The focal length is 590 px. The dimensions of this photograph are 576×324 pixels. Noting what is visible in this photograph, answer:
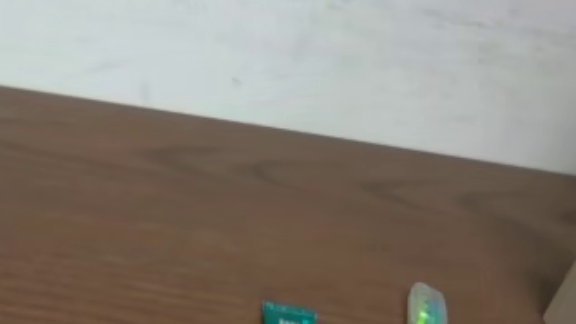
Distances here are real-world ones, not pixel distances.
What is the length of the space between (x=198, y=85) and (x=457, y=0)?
26.0 centimetres

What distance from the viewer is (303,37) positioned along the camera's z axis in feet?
1.913

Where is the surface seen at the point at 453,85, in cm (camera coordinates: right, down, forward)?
(16.7, -7.5, 61.9)

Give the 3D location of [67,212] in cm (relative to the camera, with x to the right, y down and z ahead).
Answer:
(-15.9, 3.7, 41.4)

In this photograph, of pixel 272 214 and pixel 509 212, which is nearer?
pixel 272 214

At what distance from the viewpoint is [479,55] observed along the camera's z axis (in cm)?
60.5

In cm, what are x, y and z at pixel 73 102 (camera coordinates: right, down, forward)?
(-21.4, -5.9, 58.0)

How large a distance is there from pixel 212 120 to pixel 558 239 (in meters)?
0.347

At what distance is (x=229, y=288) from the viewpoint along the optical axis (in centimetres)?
37.8

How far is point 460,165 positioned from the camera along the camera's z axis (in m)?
0.641

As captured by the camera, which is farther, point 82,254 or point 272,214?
point 272,214

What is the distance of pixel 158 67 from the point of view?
1.924 ft

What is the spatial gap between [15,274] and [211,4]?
1.045 feet

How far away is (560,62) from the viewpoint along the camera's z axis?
61.6 centimetres

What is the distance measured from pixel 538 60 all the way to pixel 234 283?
407 millimetres

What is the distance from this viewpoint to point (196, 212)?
449 millimetres

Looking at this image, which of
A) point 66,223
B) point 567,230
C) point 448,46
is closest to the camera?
point 66,223

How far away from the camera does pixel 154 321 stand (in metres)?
0.337

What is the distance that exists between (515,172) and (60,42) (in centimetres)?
48.9

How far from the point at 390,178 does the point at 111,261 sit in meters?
0.298

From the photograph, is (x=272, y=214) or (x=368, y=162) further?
(x=368, y=162)

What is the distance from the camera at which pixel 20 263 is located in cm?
35.5

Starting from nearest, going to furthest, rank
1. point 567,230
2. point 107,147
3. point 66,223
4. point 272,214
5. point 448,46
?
1. point 66,223
2. point 272,214
3. point 107,147
4. point 567,230
5. point 448,46
